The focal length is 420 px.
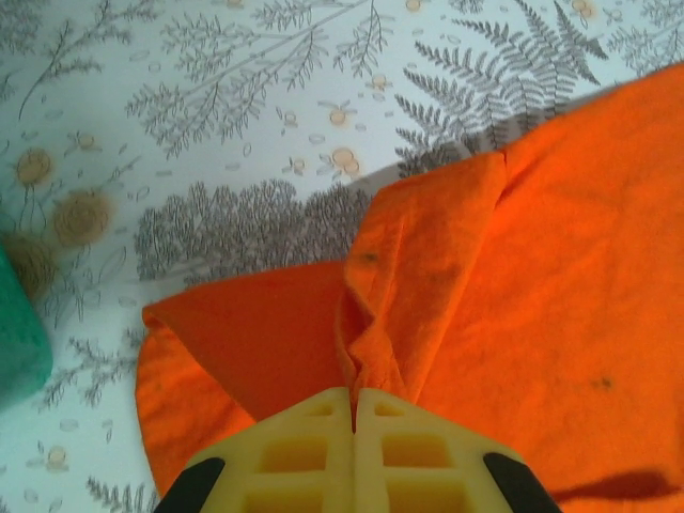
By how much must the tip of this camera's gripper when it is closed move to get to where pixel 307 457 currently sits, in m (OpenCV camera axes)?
(-0.008, 0.000, -0.022)

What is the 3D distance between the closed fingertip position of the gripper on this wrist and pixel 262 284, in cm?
12.5

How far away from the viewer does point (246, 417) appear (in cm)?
20.3

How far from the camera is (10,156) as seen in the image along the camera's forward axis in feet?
0.72

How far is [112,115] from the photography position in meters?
0.23

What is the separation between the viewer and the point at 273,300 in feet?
0.67

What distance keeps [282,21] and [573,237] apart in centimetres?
20.8

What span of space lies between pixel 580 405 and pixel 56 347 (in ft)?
0.87

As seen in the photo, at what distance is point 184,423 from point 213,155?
13.9 centimetres

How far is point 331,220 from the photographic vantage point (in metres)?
0.22

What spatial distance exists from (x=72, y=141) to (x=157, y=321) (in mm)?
110

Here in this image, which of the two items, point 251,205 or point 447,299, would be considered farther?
point 251,205

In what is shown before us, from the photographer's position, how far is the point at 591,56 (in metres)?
0.25

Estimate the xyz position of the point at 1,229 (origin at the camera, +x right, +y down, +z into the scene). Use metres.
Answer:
(-0.177, -0.014, 0.212)

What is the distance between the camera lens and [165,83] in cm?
23.2

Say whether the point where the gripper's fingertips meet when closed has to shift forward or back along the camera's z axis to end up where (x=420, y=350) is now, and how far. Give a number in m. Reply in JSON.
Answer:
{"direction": "forward", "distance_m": 0.097}

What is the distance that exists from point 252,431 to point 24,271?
0.20m

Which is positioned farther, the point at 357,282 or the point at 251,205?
the point at 251,205

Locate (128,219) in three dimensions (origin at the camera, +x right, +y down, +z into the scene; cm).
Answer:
(-11.4, -2.0, 21.7)

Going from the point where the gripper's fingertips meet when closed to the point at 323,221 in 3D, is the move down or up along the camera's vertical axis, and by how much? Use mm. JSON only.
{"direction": "up", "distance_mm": 53}

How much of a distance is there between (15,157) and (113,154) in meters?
0.05

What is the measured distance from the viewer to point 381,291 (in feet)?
0.65

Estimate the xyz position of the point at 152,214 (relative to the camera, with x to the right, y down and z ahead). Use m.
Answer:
(-0.102, -0.023, 0.218)

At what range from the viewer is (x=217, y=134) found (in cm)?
22.9

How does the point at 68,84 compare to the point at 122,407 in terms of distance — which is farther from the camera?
the point at 68,84
